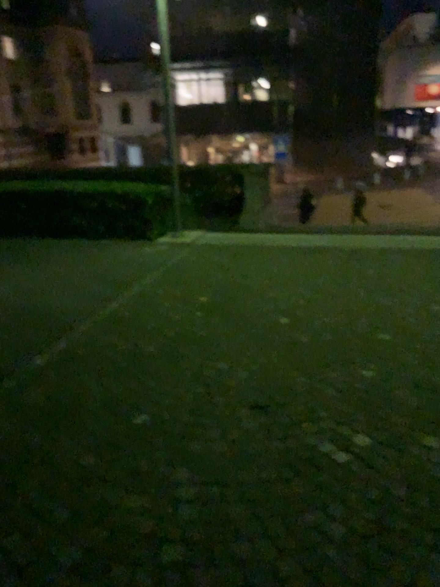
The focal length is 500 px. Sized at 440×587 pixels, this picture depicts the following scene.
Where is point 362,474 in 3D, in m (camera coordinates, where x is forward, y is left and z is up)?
(2.14, -0.62, -0.81)

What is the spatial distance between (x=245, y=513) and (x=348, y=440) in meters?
0.70

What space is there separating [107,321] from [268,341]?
1.31 meters

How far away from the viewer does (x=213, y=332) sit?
12.1 ft

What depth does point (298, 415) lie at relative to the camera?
2592 mm

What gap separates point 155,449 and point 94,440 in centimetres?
33

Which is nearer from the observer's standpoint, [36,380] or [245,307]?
[36,380]

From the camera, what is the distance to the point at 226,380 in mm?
2980

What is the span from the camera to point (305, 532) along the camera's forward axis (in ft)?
5.97

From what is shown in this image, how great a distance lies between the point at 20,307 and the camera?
4312 mm

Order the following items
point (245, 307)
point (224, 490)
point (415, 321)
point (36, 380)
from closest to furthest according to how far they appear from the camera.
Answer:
point (224, 490)
point (36, 380)
point (415, 321)
point (245, 307)

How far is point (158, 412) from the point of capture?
265 centimetres

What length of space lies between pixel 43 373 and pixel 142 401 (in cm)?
78

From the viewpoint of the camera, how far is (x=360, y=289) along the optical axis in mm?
4590

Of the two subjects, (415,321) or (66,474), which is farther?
(415,321)

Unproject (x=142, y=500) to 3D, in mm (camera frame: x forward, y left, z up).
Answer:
(1992, 308, -852)

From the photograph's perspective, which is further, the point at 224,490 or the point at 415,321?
the point at 415,321

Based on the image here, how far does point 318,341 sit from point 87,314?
1.90 m

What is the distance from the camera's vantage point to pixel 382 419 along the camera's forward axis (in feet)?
8.29

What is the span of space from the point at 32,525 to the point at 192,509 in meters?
0.62

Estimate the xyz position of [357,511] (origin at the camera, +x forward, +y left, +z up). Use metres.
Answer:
(1.93, -0.54, -0.87)

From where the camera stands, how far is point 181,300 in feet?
14.3

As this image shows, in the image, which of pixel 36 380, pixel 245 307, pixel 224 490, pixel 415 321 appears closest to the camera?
pixel 224 490
